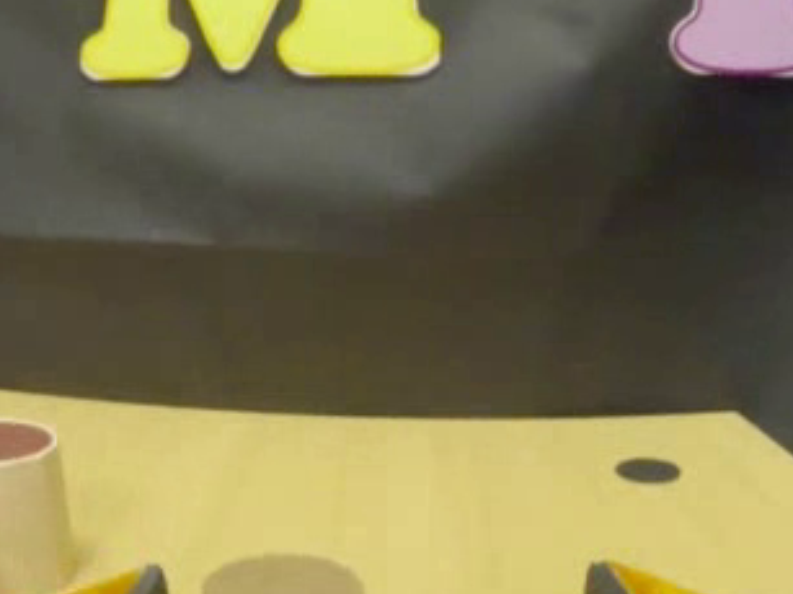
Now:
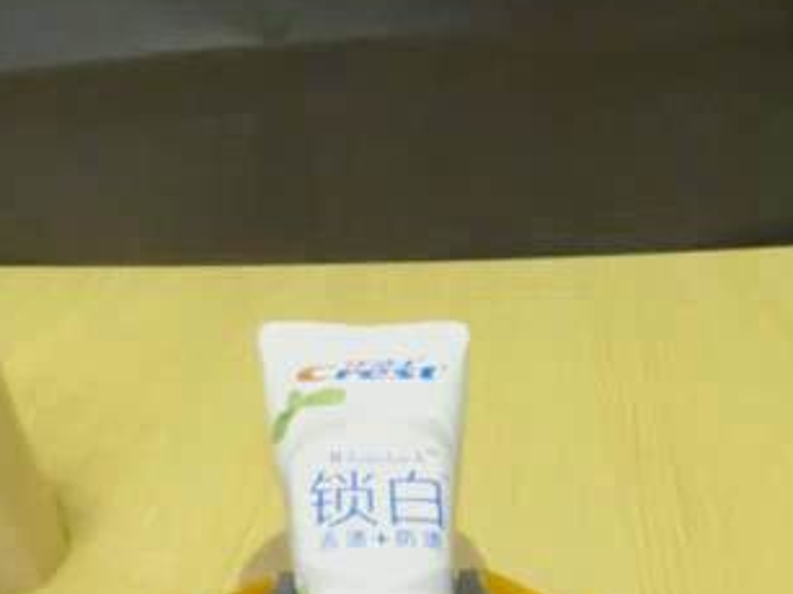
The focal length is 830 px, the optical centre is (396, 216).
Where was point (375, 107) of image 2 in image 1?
[290, 296]
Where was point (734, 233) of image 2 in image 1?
[551, 404]
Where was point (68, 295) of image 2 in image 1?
[41, 414]
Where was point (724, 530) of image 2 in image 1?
[510, 581]
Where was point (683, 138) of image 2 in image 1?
[514, 333]
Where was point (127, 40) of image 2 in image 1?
[108, 224]
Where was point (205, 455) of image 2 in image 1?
[165, 526]
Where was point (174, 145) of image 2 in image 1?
[133, 309]
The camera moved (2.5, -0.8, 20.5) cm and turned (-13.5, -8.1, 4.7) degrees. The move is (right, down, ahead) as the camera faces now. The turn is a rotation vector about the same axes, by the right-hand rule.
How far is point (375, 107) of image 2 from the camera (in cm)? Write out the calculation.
Same point in image 1: (290, 296)
Lens distortion: too large to triangulate
Depth by eye ≈ 57.0 cm
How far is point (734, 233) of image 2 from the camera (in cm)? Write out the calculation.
Same point in image 1: (551, 404)
Lens distortion: too large to triangulate
Depth by eye ≈ 56.0 cm
